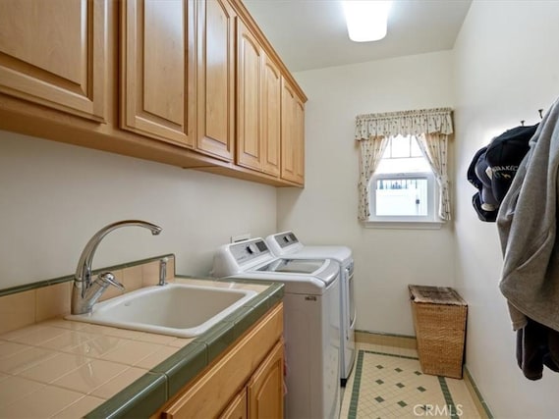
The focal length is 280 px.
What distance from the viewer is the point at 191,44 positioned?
116 cm

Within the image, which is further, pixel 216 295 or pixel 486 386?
pixel 486 386

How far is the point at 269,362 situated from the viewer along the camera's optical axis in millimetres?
1136

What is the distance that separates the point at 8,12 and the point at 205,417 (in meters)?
1.04

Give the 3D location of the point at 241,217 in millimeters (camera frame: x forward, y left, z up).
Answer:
(2257, 303, -63)

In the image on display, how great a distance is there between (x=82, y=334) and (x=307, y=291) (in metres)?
0.97

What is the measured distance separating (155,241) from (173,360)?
886 millimetres

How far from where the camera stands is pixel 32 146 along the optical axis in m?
0.93

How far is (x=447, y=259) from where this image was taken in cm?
244

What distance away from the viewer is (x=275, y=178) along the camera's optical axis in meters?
2.11

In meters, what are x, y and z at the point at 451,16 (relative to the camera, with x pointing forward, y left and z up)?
(2.00, -1.27, 1.42)

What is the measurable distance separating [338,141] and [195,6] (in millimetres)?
1838

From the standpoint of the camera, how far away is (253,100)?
1748 millimetres

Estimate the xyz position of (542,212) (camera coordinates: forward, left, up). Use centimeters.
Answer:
(68, -67, -1)

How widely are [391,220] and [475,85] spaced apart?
1.24 metres

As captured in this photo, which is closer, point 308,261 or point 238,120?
point 238,120

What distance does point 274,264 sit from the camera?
1957mm

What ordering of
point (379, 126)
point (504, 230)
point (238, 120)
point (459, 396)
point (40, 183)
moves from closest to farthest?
1. point (504, 230)
2. point (40, 183)
3. point (238, 120)
4. point (459, 396)
5. point (379, 126)

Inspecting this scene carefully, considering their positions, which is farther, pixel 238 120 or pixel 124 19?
pixel 238 120

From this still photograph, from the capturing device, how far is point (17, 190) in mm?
893

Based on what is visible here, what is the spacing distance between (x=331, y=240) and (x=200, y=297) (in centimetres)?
174

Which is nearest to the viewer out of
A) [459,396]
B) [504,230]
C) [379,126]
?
[504,230]

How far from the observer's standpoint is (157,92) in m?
1.00
